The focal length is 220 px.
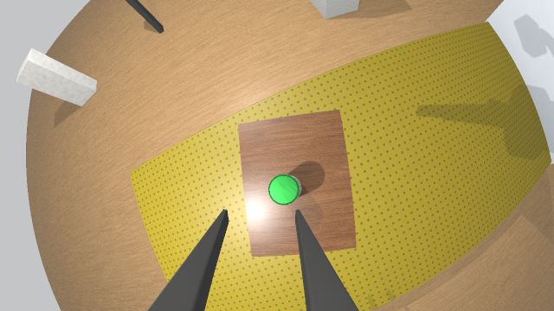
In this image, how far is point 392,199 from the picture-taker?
1.704ft

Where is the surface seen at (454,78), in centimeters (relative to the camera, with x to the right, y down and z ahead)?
(59.2, -25.9, 52.0)

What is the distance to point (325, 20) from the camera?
1.404 metres

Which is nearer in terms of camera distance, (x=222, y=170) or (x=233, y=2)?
(x=222, y=170)

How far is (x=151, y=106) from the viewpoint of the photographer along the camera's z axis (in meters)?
1.548

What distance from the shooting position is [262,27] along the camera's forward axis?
147.4 centimetres

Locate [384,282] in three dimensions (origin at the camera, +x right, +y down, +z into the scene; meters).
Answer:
(0.308, 0.362, 0.491)

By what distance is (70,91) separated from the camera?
1465mm

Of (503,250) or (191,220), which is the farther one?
(503,250)

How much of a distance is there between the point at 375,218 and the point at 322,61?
1.173m

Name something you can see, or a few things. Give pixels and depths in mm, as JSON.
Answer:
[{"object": "can", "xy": [284, 189], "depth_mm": 446}]

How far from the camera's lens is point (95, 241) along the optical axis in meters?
1.524

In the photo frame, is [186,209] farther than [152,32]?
No

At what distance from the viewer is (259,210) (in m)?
0.571

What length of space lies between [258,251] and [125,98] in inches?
74.96

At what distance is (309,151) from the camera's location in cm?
56.9

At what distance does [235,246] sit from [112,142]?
176.1 cm

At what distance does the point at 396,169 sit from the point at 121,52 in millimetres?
2620
